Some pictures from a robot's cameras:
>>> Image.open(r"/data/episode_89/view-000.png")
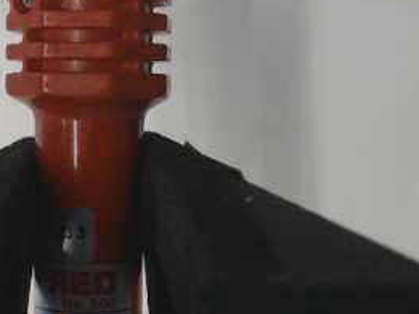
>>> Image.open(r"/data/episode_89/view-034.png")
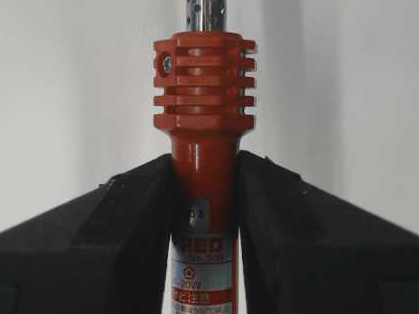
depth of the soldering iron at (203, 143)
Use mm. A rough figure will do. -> The depth of the soldering iron at (203, 143) is 149 mm.
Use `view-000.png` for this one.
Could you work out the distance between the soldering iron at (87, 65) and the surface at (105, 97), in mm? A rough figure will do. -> The 3D distance between the soldering iron at (87, 65) and the surface at (105, 97) comes to 5 mm.
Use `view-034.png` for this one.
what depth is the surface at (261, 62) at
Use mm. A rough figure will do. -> From the look of it, the surface at (261, 62) is 208 mm from the camera.
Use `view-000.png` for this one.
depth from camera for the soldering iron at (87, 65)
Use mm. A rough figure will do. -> The soldering iron at (87, 65) lies at roughly 146 mm from the camera.
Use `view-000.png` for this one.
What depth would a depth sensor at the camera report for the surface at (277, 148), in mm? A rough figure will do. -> The surface at (277, 148) has a depth from the camera of 226 mm.
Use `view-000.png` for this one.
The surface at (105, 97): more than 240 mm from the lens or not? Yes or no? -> No.
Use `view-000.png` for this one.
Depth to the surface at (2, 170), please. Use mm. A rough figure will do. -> The distance from the camera to the surface at (2, 170) is 131 mm.
